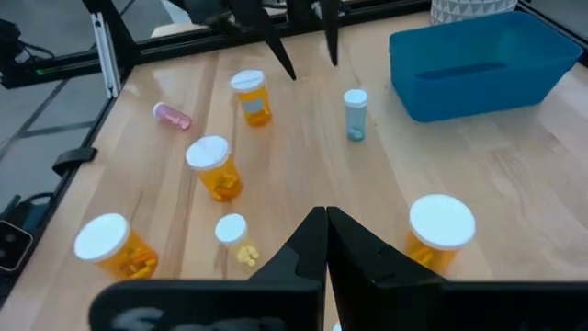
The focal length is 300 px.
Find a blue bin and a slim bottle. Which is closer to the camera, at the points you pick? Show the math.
Blue bin: pixel (442, 69), depth: about 44.3 cm
Slim bottle: pixel (248, 82), depth: about 38.1 cm
Comparison: 38.1 < 44.3
Closer to the camera: slim bottle
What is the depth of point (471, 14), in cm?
46.6
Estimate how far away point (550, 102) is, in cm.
36.9
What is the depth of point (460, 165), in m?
0.326
